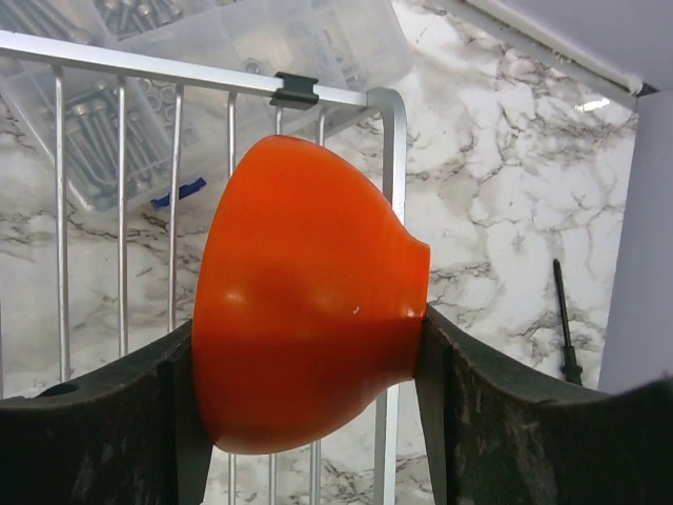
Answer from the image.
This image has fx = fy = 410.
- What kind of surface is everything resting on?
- A white and grey marble-patterned surface
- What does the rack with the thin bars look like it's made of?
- It looks like it's made of silvery metal.
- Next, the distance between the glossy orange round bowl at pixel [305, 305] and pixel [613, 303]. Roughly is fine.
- About 17 inches
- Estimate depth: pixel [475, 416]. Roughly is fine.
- About 3 inches
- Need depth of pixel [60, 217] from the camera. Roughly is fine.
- About 7 inches
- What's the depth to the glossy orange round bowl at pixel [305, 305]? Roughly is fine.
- About 4 inches
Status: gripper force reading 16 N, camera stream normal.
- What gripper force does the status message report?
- The reported gripper force is 16 N.
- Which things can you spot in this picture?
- Orange bowl, barred rack, clear box of screws, screwdriver, black gripper fingers
